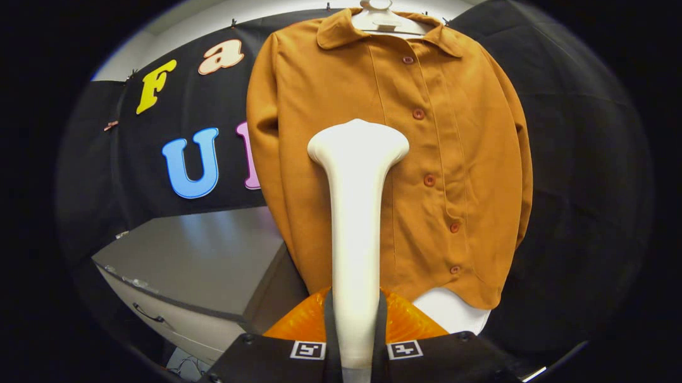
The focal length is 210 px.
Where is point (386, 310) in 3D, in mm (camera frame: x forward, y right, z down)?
(94, 24, 74)

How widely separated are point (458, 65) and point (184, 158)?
1.00m

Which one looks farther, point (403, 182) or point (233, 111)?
point (233, 111)

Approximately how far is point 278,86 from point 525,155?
1.346ft

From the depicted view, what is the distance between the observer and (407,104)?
0.780 feet

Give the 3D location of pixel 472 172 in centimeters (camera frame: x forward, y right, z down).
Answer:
(25.1, 18.5, -3.4)

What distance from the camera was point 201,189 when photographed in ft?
2.47

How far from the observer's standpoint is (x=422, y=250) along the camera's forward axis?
0.25 meters

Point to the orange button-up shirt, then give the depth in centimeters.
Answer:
[454, 136], 24.4 centimeters

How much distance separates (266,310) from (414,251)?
20.3cm

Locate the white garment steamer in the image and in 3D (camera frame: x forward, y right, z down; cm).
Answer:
(357,218), at (12.4, 1.0, 1.9)

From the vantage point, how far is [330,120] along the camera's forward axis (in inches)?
9.52

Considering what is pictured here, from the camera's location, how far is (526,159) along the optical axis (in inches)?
9.72

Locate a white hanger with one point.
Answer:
[385, 19]

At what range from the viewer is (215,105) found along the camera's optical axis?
2.257 ft

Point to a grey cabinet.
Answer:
(201, 269)

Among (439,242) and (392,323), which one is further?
(439,242)

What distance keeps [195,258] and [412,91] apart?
1.252ft

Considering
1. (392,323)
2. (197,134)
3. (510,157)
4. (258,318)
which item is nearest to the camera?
(392,323)

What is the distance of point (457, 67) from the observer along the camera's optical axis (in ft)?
0.77

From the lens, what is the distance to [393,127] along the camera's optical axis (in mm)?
243
